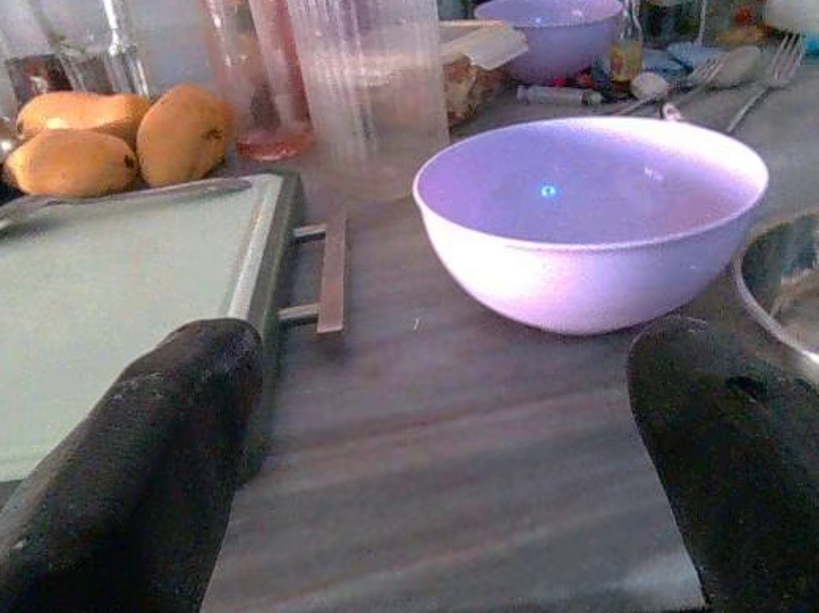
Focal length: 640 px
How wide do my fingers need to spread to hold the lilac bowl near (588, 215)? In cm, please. 11.6
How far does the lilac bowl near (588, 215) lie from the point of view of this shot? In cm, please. 30.6
